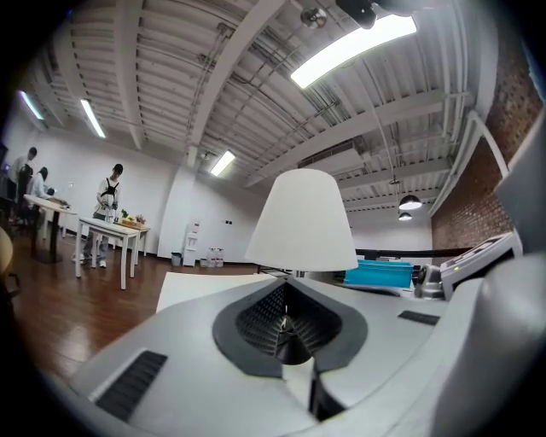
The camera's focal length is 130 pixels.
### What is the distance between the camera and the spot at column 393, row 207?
13 ft

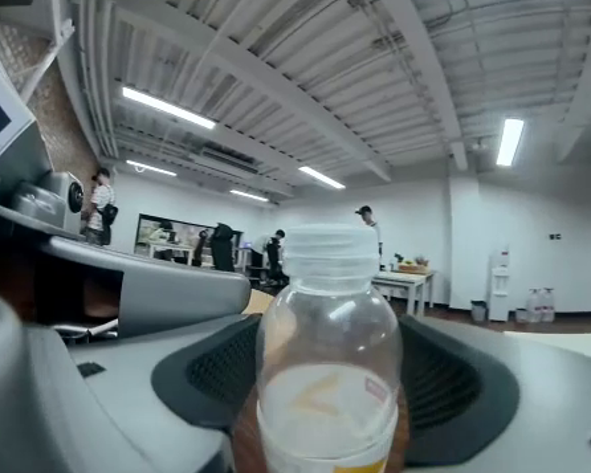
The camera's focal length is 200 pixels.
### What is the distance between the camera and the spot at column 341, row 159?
13 ft

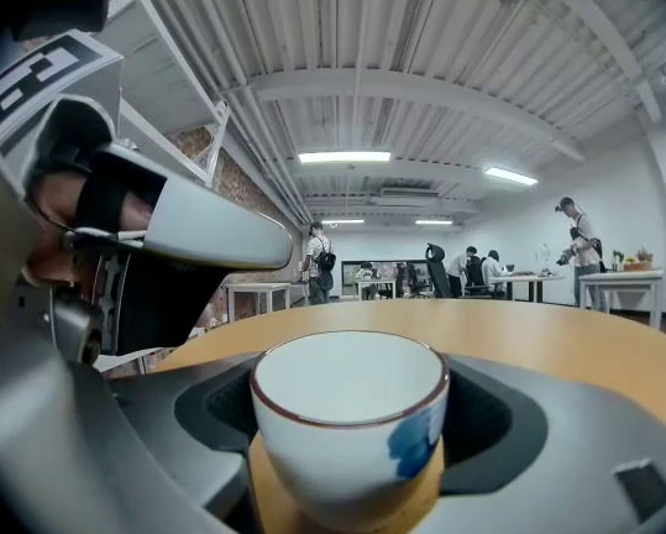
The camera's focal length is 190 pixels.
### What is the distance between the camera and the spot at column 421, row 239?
15 ft

